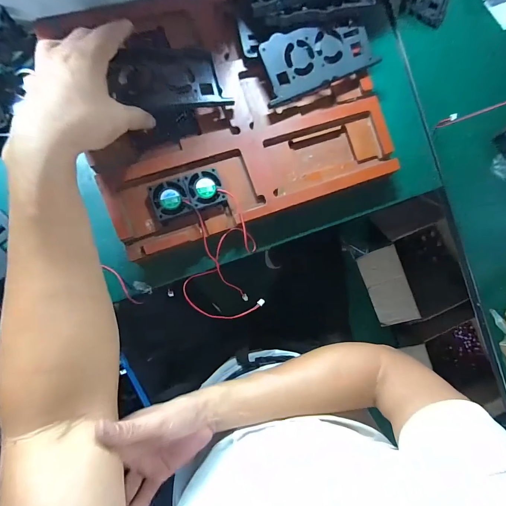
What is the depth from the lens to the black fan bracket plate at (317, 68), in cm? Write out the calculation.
Opposite edges: (266, 74), (366, 31)
Actual size across the view ~ 12.8 cm
Apparent size = sqrt((366 - 266)**2 + (74 - 31)**2) = 109 px
Focal length ~ 290 px
Depth = focal length * actual size / apparent size = 290 * 12.8 / 109 = 34.1 cm
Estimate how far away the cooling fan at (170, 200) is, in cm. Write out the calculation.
Opposite edges: (164, 181), (176, 217)
Actual size across the view ~ 4.3 cm
Apparent size = sqrt((176 - 164)**2 + (217 - 181)**2) = 38 px
Depth = focal length * actual size / apparent size = 290 * 4.3 / 38 = 32.8 cm
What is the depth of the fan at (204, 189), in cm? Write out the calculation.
Opposite edges: (201, 170), (209, 206)
Actual size across the view ~ 4.2 cm
Apparent size = sqrt((209 - 201)**2 + (206 - 170)**2) = 37 px
Depth = focal length * actual size / apparent size = 290 * 4.2 / 37 = 32.9 cm
